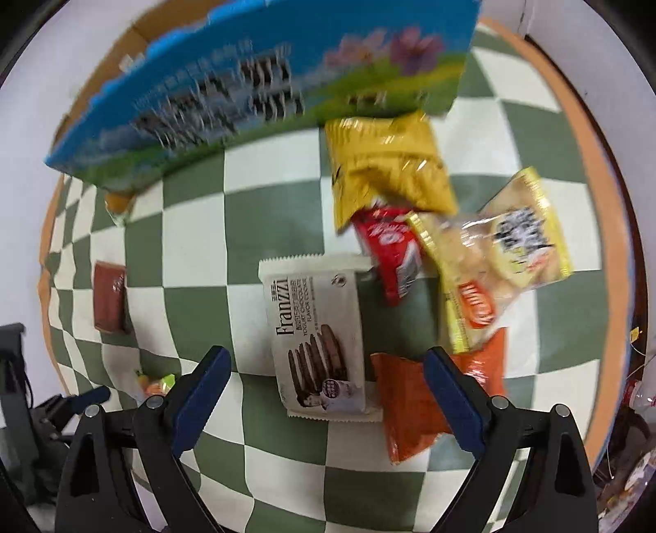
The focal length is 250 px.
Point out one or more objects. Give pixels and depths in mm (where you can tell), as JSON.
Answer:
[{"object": "red packet", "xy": [390, 246], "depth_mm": 136}, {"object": "white Franzzi cookie packet", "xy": [318, 328], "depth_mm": 173}, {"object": "clear yellow cracker bag", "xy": [500, 254]}, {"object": "orange packet", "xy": [410, 410], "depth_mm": 133}]

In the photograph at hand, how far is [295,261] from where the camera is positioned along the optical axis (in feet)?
0.592

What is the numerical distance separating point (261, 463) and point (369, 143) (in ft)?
0.886

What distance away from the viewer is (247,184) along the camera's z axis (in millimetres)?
190

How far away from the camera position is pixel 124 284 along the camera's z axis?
22.0 centimetres

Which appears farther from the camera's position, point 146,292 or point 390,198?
point 146,292

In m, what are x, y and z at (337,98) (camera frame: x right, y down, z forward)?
(0.007, -0.124, 0.144)

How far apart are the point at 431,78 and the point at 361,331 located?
18.1 centimetres

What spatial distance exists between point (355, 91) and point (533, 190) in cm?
13.6

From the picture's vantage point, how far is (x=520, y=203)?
11.9 centimetres

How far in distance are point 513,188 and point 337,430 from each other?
0.210 meters

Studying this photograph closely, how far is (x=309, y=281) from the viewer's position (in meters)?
0.178

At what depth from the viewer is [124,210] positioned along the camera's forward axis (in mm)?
222

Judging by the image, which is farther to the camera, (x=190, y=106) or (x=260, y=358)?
(x=260, y=358)

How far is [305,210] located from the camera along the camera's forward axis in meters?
0.180

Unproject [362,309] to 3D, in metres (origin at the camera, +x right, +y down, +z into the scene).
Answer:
(0.024, 0.022, 0.171)

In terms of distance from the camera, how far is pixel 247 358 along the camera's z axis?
0.618 ft
